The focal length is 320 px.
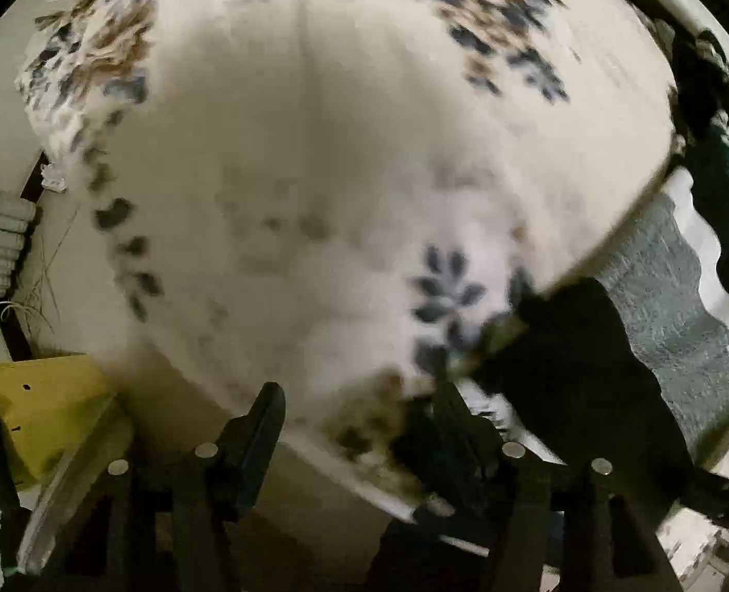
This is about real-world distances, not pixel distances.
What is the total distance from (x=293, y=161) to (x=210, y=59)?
93mm

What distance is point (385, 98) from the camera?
12.3cm

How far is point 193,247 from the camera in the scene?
14.5cm

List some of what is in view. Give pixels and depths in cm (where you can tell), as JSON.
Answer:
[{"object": "floral cover", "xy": [330, 186], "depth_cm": 13.5}, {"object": "striped garment", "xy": [666, 306]}, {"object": "yellow box", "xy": [45, 403]}]

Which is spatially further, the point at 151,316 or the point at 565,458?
the point at 151,316

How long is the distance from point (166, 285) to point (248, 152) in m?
0.085

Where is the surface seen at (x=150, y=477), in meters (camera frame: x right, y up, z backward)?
(-0.057, -0.048, -0.059)

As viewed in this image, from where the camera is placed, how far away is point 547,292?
133 millimetres

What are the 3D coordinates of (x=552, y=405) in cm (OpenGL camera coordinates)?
(9.0, -5.2, -12.5)

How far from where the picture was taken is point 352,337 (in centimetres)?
14.0

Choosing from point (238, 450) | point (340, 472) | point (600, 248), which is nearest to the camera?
point (238, 450)

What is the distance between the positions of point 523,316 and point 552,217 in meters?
0.049

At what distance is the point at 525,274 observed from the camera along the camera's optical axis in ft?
0.434

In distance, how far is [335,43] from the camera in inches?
4.61

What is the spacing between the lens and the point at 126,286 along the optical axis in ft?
0.511

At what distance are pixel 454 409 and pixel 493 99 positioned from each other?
0.136 metres

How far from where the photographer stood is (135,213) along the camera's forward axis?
147 mm
